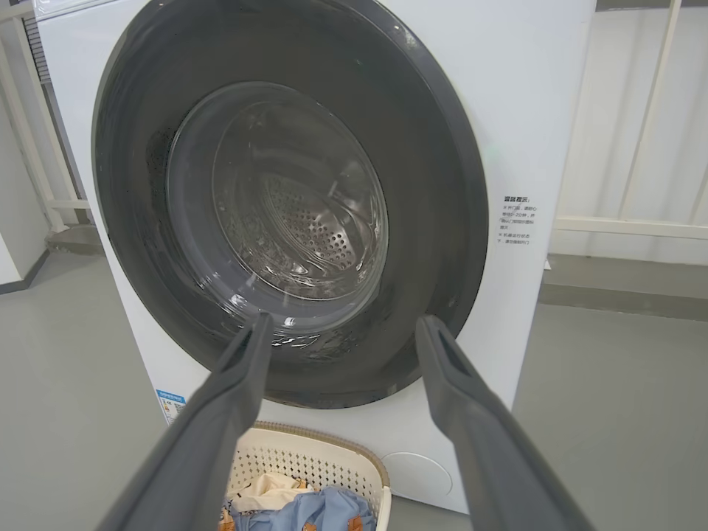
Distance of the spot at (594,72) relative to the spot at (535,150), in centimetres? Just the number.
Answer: 90.0
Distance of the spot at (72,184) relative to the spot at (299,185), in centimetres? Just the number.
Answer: 161.9
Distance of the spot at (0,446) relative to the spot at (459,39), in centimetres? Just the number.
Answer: 102.7
